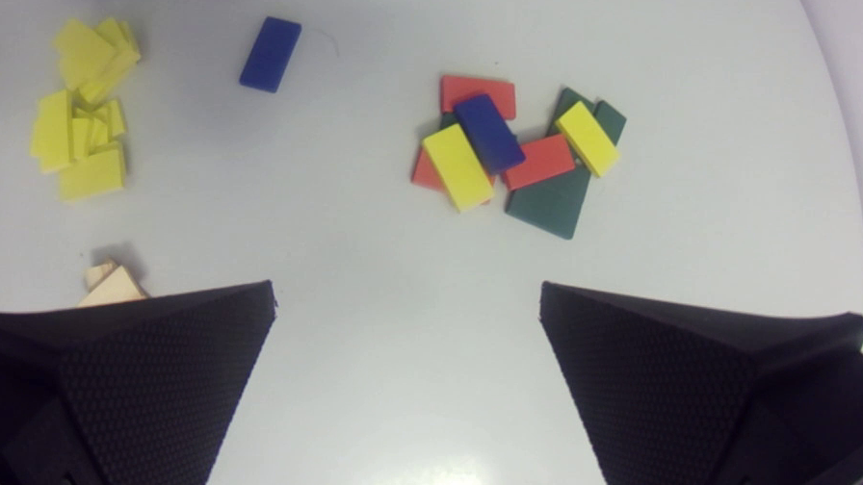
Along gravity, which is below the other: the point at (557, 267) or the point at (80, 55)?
The point at (557, 267)

